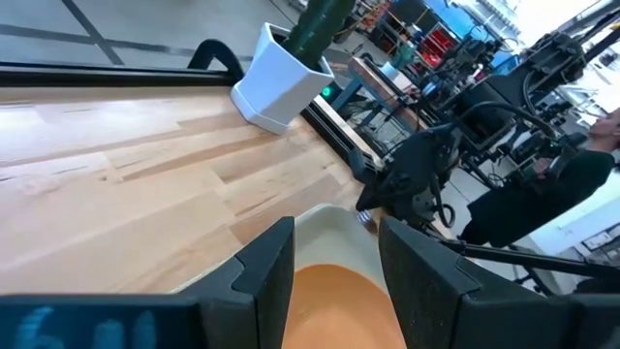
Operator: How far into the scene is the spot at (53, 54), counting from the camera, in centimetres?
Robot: about 159.2 centimetres
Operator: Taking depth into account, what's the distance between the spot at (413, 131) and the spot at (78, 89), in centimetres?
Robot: about 145.9 centimetres
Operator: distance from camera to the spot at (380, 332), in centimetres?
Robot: about 39.5 centimetres
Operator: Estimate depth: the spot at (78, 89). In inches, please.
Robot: about 14.3 inches
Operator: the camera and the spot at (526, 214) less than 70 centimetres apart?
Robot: no
